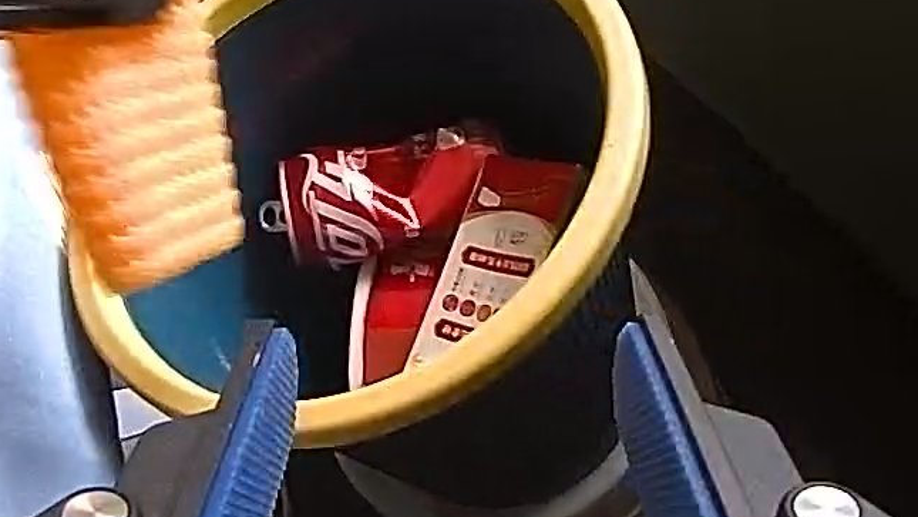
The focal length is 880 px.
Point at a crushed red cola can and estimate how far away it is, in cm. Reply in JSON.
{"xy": [342, 205], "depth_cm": 40.4}
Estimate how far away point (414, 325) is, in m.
0.401
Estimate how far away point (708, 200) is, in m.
0.958
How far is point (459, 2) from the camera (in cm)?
38.7
